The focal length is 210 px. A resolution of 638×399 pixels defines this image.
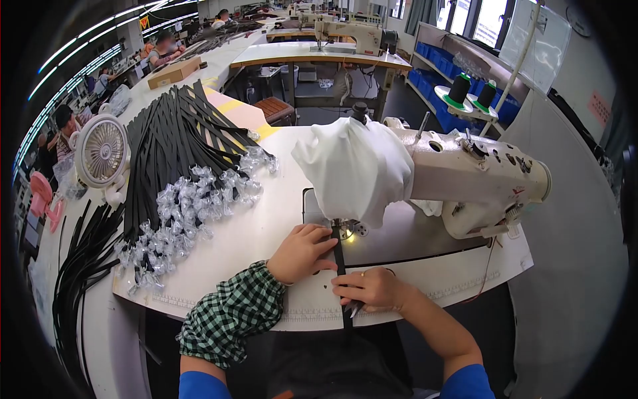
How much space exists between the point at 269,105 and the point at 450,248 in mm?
1173

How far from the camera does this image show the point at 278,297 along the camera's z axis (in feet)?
0.948

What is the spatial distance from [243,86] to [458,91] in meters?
2.145

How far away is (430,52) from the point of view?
1.890 m

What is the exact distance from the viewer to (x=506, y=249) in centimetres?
39.8

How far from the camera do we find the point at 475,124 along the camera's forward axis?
1550 millimetres

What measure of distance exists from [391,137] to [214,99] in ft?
2.637

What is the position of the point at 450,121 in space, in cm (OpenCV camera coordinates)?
(124.7, -76.1, 165.6)

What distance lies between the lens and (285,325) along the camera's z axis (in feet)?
0.967

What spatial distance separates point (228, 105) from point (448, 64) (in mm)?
2194

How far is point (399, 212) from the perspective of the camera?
17.31 inches

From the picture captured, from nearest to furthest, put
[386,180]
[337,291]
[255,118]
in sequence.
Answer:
1. [386,180]
2. [337,291]
3. [255,118]

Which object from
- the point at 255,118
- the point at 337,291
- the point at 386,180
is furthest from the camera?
the point at 255,118

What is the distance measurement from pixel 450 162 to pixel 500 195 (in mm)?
169

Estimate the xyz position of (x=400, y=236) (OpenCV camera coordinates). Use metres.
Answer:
(0.159, 0.080, 0.408)

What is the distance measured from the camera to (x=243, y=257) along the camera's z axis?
358 millimetres

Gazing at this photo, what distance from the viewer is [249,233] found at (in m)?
0.382

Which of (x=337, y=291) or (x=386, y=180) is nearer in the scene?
(x=386, y=180)

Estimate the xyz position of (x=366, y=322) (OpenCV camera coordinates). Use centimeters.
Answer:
(7.2, 22.0, 30.8)

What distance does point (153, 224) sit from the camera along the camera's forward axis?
348 millimetres

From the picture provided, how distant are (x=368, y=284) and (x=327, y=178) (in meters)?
0.177

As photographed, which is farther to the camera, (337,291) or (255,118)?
(255,118)
